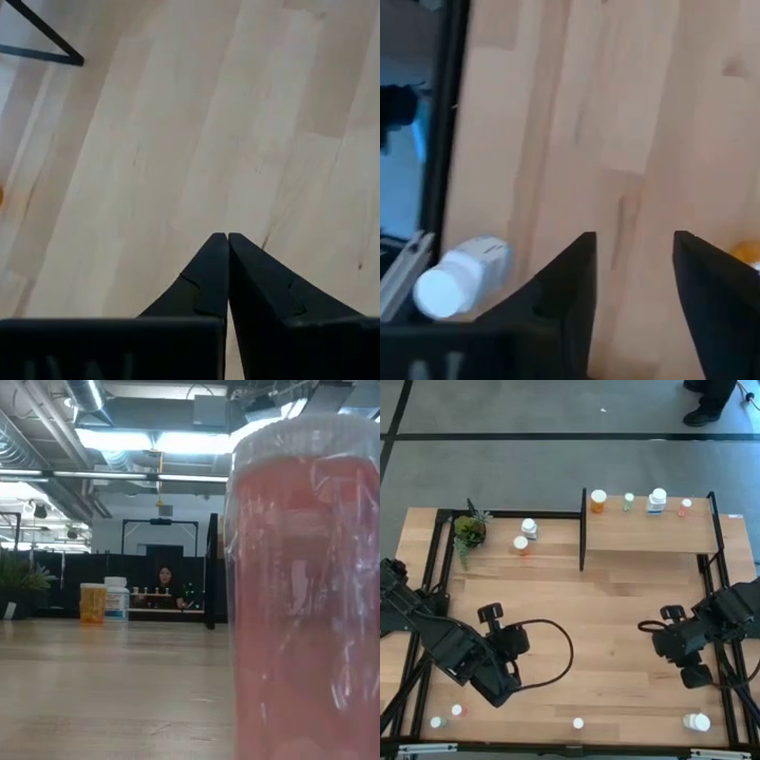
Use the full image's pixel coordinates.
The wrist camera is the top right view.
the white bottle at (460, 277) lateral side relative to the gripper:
Left
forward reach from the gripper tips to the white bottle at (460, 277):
12.9 centimeters
